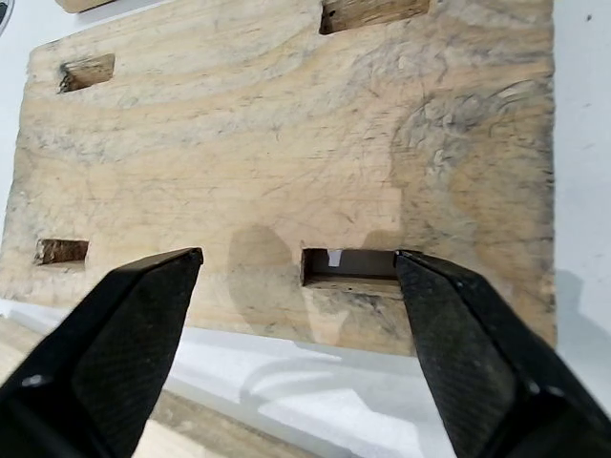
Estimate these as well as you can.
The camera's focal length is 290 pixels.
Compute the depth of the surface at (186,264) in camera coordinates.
approximately 9.3 centimetres

